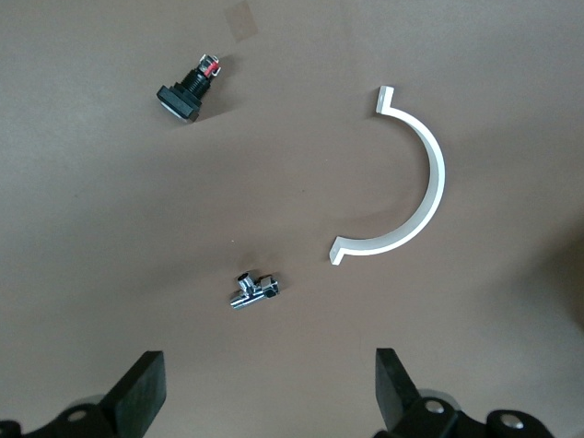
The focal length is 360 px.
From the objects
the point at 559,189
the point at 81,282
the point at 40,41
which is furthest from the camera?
the point at 81,282

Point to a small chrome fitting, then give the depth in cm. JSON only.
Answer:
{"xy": [255, 290], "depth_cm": 41.7}

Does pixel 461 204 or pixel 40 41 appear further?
pixel 461 204

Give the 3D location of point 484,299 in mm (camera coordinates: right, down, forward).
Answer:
(242, 101, 444)

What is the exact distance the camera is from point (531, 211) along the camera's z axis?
1.316ft

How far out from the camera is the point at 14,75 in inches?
13.37

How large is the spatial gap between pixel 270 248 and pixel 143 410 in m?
0.286

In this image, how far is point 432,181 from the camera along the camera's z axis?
0.379 meters

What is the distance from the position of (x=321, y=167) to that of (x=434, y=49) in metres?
0.155

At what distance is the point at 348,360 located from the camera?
0.474m

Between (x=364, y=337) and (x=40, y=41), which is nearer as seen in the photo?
(x=40, y=41)

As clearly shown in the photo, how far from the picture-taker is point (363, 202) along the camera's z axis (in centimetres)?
39.3

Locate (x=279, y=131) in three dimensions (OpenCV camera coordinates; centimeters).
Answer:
(-1.3, -8.9, 36.4)

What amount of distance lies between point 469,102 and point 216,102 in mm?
253

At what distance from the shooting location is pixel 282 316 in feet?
1.463

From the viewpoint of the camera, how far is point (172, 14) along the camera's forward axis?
32.4 centimetres

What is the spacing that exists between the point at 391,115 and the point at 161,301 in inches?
13.38

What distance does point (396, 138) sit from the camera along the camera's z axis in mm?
368
